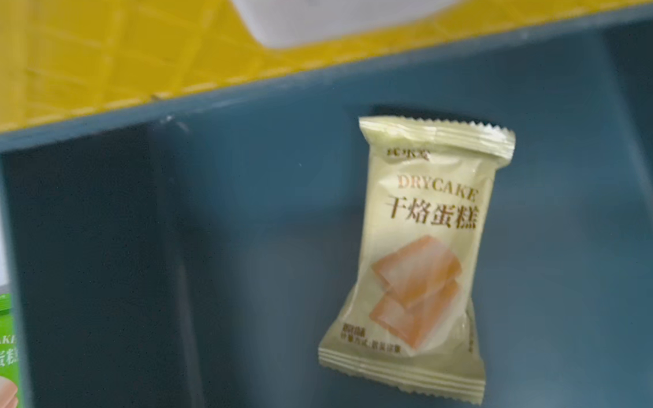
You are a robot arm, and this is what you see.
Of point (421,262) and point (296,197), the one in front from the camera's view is point (421,262).
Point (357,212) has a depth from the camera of 18 cm.
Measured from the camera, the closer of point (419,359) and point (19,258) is point (19,258).
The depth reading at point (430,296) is 14 cm.
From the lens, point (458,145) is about 15 cm away.
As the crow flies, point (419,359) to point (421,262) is 3 cm.
